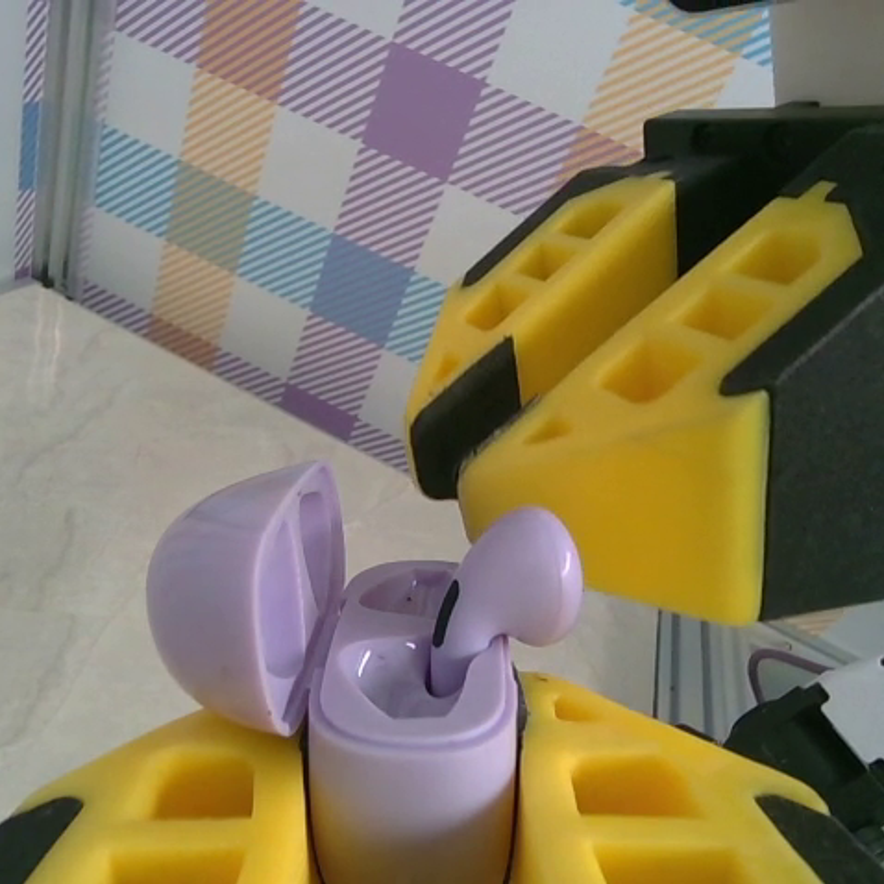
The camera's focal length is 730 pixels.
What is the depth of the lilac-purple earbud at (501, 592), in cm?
7.9
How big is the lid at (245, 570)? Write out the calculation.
True span ≈ 2.5 cm
Edge pixels: (245, 481), (245, 724)
Apparent span = 724 − 481 = 243 px
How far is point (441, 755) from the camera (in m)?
0.060
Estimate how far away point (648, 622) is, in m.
0.656
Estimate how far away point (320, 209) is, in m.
0.700
